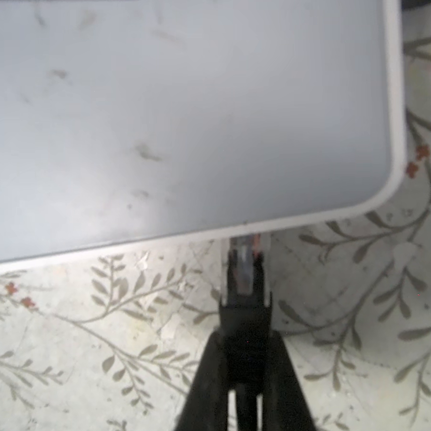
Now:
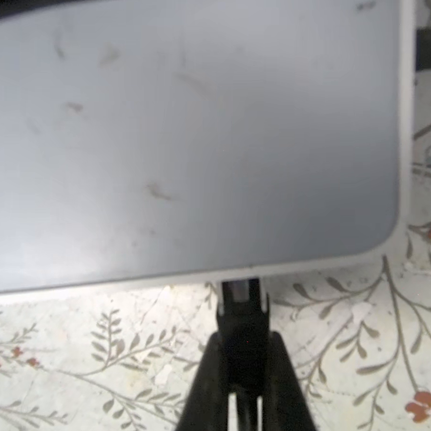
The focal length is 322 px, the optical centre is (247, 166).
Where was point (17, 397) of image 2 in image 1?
[10, 346]
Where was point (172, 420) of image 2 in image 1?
[180, 387]
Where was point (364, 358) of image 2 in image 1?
[407, 319]
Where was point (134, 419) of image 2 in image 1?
[137, 384]
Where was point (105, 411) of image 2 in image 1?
[104, 371]
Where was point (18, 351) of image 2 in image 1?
[12, 288]
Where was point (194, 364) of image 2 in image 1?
[204, 317]
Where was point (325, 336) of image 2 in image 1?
[361, 286]
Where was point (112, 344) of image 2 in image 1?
[114, 284]
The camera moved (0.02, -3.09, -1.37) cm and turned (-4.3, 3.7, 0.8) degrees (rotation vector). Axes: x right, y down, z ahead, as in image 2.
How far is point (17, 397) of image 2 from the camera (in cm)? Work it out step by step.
In image 1: (10, 346)
Lens distortion: small, but non-square pixels can throw off triangulation
Depth by eye ≈ 11.9 cm
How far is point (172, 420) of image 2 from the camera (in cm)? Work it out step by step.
In image 1: (180, 387)
Lens distortion: small, but non-square pixels can throw off triangulation
Depth by eye ≈ 12.6 cm
